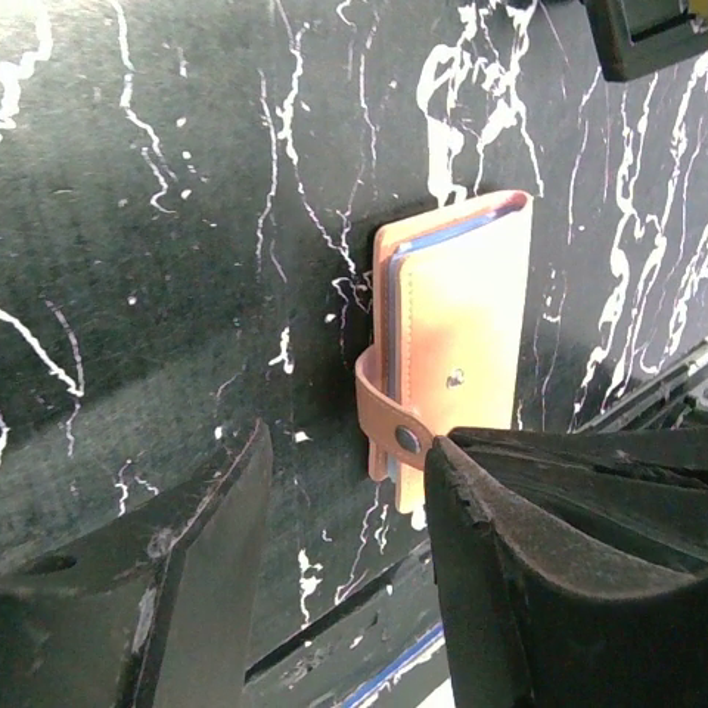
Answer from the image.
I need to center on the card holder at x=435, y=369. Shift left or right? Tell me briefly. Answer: Confirmed: right.
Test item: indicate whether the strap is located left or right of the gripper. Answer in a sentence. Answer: Pretty sure it's right.
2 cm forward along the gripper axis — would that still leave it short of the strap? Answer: Yes
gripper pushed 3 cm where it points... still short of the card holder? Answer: Yes
